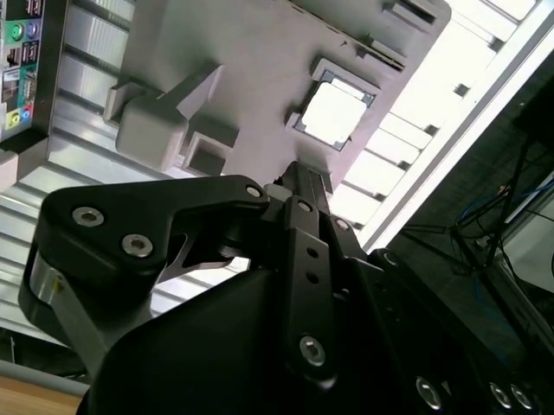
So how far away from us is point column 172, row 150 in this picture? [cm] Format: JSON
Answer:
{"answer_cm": 17.2}
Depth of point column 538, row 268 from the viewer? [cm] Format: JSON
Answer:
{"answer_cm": 128.0}
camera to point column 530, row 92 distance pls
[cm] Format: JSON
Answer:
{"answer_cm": 107.5}
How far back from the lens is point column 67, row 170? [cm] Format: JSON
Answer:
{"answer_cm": 34.2}
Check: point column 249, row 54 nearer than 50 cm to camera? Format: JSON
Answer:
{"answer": true}
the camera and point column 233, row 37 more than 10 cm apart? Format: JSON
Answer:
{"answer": true}
